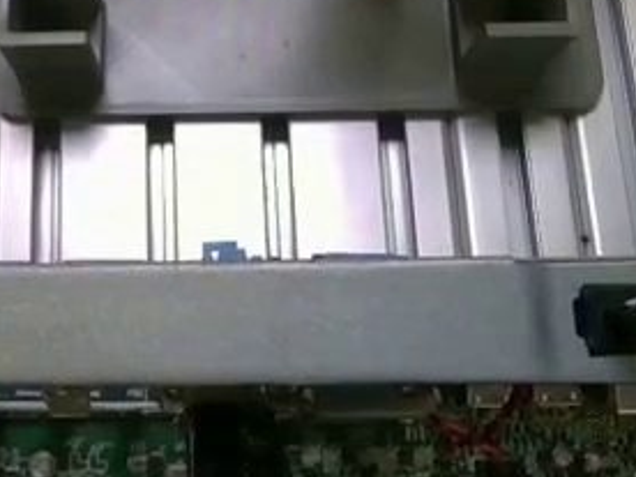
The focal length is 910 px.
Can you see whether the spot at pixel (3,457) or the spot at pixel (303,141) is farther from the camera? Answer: the spot at pixel (303,141)
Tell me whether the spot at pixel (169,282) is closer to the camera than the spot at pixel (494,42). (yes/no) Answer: yes
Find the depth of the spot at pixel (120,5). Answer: approx. 12 in
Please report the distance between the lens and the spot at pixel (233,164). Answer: approx. 12 in
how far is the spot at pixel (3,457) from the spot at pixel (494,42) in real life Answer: approx. 8 in
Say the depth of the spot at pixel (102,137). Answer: approx. 12 in
